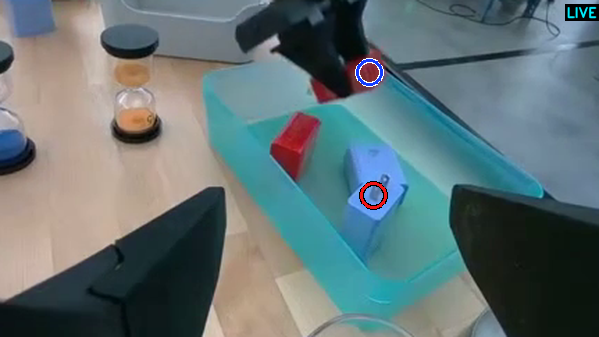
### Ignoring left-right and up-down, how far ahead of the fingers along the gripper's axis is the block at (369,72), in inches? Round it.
12

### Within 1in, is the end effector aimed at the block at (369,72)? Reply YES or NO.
NO

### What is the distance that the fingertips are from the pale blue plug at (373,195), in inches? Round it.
9

